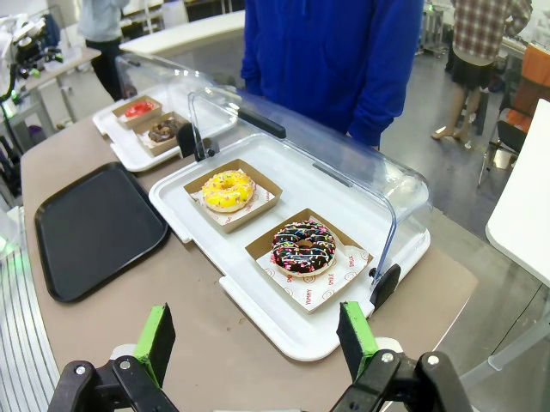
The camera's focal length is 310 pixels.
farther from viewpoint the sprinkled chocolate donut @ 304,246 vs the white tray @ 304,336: The sprinkled chocolate donut
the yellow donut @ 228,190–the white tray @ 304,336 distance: 28.3 cm
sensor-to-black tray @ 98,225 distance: 55.2 cm
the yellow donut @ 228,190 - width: 9.1 cm
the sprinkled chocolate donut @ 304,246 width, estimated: 9.0 cm
